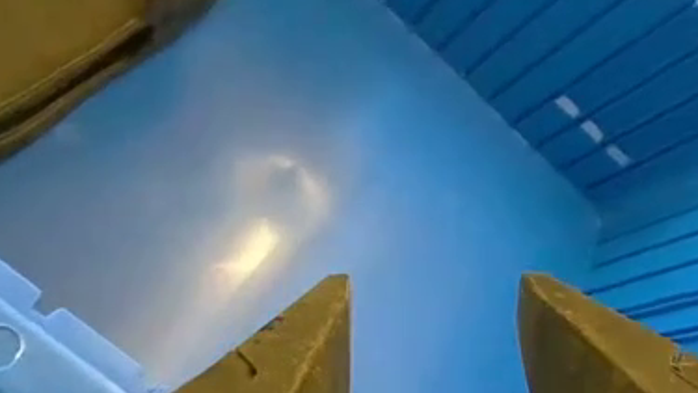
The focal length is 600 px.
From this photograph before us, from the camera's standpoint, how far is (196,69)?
0.419 metres

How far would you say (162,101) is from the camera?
399 millimetres

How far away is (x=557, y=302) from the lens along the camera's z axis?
88mm

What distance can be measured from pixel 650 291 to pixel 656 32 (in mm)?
193

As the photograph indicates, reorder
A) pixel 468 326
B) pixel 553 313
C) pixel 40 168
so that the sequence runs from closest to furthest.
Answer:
1. pixel 553 313
2. pixel 40 168
3. pixel 468 326

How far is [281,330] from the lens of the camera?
0.081 m

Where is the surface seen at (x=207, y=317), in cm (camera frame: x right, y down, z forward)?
(-8.3, 7.2, 36.3)

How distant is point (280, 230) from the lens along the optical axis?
406 mm

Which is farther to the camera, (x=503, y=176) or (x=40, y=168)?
(x=503, y=176)

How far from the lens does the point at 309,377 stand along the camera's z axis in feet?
0.226

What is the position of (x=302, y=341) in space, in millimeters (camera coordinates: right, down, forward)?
(-6, 18, 76)

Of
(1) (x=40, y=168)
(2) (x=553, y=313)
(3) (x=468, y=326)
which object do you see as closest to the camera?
(2) (x=553, y=313)

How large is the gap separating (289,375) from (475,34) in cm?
48.3

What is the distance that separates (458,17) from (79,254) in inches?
13.58

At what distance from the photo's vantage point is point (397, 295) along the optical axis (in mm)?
429

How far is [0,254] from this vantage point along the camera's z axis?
0.325 m

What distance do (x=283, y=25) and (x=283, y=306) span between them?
0.715 ft

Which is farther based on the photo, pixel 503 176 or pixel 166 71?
pixel 503 176

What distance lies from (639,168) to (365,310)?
0.930 feet

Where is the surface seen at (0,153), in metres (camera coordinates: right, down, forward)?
(-0.182, -0.022, 0.328)

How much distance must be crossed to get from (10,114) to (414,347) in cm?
28.1

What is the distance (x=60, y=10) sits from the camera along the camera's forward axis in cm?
30.1
